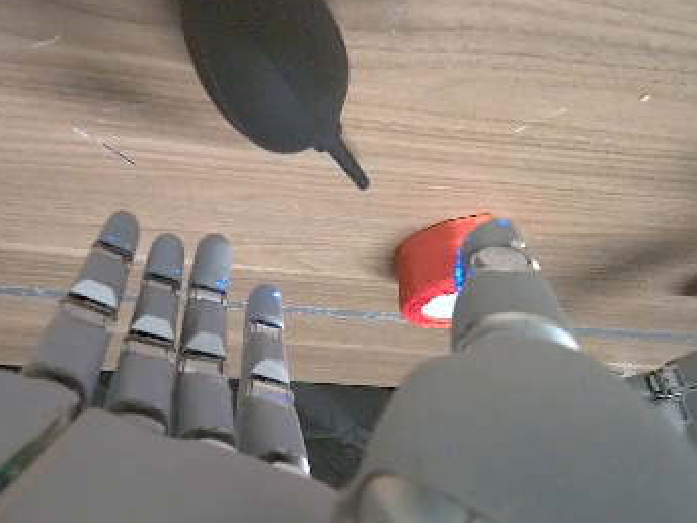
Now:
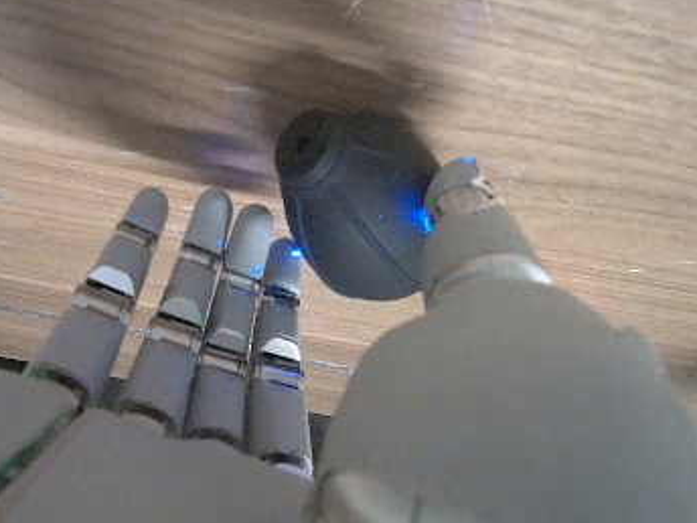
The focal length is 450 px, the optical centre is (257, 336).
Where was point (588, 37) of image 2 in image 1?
out of view
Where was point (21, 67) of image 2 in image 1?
out of view
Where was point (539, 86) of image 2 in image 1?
out of view
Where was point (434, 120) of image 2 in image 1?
out of view
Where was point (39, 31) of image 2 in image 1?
out of view
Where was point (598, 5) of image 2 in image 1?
out of view
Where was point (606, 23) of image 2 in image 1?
out of view
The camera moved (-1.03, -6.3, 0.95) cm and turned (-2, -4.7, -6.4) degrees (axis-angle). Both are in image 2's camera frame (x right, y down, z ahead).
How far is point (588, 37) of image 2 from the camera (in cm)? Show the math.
Match in image 1: out of view, so can't triangulate
Depth by eye ≈ 11.8 cm
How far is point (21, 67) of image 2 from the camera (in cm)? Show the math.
Match in image 1: out of view, so can't triangulate
Depth by eye ≈ 15.7 cm
